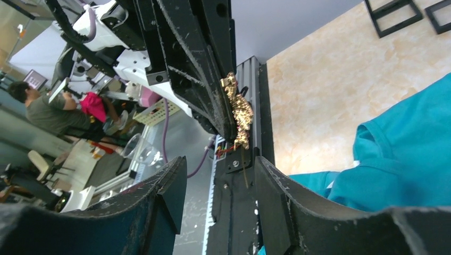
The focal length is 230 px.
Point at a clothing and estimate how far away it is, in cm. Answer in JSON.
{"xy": [47, 115], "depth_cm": 235.7}
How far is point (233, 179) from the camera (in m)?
0.496
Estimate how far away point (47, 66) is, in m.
2.979
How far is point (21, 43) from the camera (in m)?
3.071
